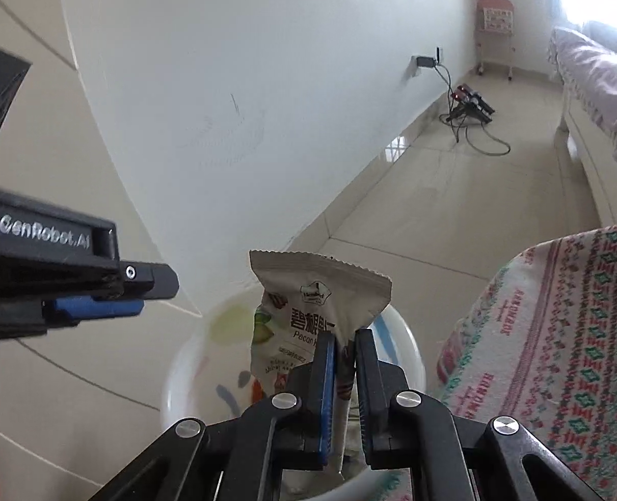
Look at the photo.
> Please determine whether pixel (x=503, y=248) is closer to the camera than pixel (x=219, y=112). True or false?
false
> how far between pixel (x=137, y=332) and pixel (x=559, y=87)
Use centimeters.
303.5
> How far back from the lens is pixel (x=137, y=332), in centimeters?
29.2
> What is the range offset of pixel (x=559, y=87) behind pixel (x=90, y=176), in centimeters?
150.6
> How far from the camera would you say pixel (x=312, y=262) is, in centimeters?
14.2
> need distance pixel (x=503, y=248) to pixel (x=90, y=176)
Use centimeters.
76.2
